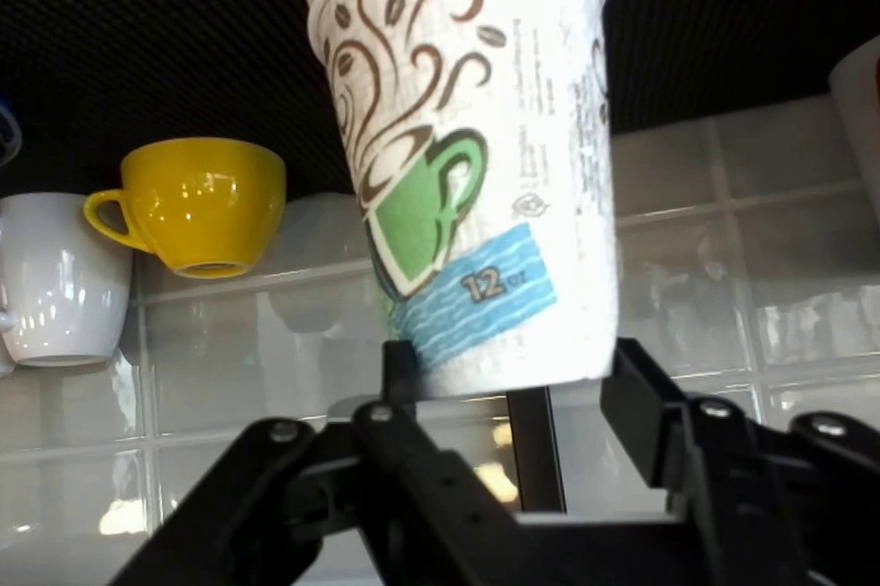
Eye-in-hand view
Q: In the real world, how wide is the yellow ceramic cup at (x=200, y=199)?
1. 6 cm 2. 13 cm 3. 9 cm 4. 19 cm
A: 3. 9 cm
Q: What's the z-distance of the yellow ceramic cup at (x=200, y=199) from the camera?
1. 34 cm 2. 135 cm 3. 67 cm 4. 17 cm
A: 1. 34 cm
